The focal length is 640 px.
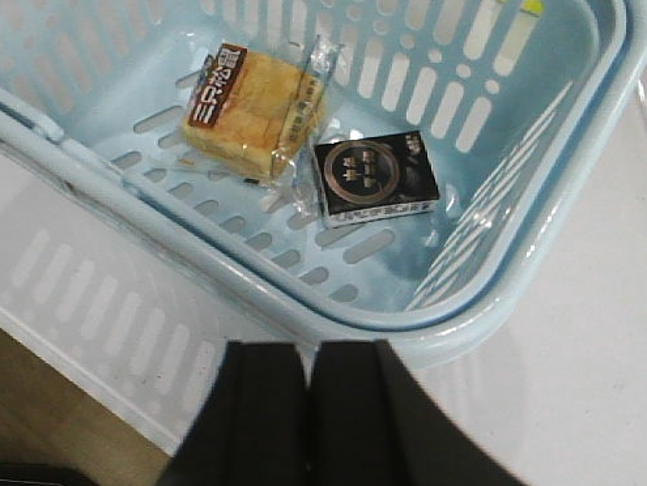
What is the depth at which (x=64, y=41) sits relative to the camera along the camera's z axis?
1.275ft

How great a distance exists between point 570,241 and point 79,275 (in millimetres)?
323

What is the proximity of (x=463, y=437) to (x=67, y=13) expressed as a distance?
0.379 m

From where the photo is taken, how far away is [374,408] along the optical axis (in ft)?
0.313

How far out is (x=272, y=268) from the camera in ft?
0.728

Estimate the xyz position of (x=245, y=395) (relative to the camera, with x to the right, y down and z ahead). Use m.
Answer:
(-0.012, 0.023, 0.097)

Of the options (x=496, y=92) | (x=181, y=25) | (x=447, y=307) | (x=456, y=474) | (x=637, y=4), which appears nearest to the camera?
(x=456, y=474)

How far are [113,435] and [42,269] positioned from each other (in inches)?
28.26

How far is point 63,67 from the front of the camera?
15.69 inches

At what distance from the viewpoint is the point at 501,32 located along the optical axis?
34.1 cm

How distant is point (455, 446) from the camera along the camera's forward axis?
82 mm

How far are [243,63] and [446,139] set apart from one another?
0.142 metres

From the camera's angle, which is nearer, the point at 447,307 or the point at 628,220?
the point at 447,307

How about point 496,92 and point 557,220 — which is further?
point 496,92

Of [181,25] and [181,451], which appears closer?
[181,451]

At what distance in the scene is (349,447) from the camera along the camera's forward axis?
8.7cm

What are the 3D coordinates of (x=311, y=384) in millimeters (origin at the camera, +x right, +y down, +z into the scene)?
(-2, 23, 105)

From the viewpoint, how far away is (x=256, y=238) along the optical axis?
41.8 centimetres

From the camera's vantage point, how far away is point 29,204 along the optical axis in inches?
16.73

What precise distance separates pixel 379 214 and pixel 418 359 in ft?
0.684

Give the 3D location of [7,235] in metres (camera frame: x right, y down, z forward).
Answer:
(-0.207, -0.005, 0.416)

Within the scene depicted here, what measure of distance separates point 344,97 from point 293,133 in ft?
0.231

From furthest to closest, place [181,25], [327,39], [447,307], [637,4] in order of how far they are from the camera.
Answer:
[181,25]
[327,39]
[637,4]
[447,307]
